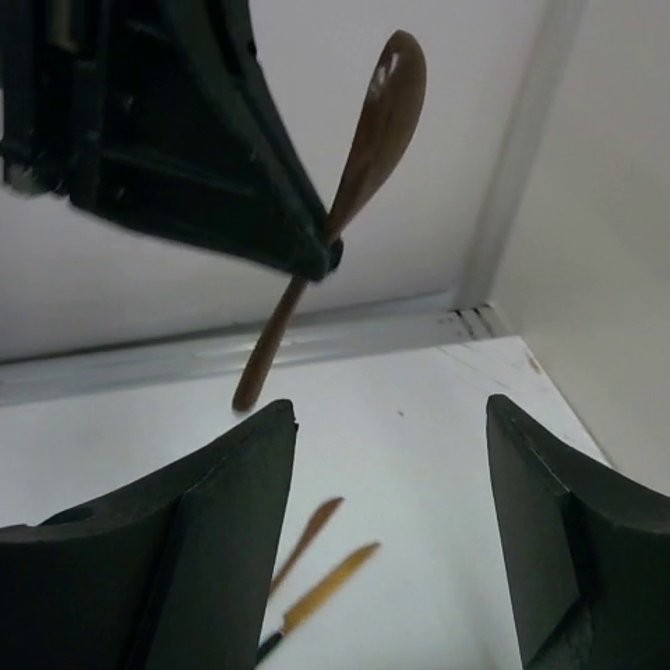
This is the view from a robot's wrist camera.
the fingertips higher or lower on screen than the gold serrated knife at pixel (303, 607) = higher
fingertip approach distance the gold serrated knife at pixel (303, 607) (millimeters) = 41
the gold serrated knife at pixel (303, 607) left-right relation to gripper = left
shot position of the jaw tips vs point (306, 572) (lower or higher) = higher
